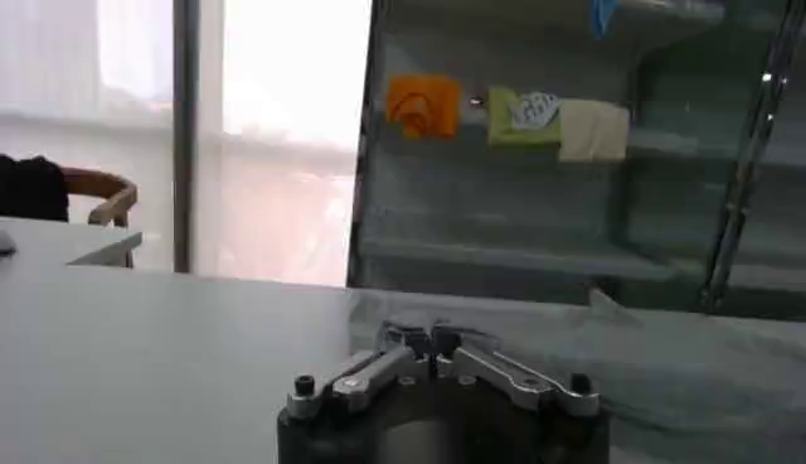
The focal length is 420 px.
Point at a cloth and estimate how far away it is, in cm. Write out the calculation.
Pixel: (423, 96)
Edge pixels: (387, 105), (457, 108)
Apparent span = sqrt((457 - 387)^2 + (108 - 105)^2) = 70 px
Physical span: about 17.6 cm
Depth = focal length * physical span / apparent span = 420 * 17.6 / 70 = 105.6 cm
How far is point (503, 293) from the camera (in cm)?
152.9
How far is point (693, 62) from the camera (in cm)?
126.7
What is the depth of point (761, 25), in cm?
102.2
